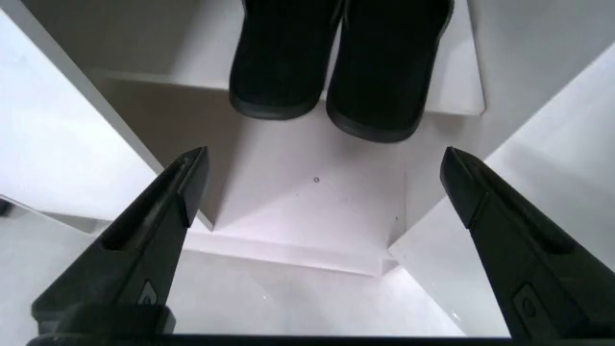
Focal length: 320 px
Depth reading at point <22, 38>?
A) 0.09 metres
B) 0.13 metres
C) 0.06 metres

B

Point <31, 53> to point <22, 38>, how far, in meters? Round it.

0.01 metres.

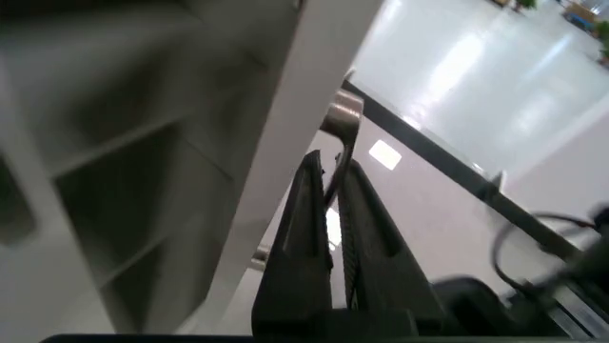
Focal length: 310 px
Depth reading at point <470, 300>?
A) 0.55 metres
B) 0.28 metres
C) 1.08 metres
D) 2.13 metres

B

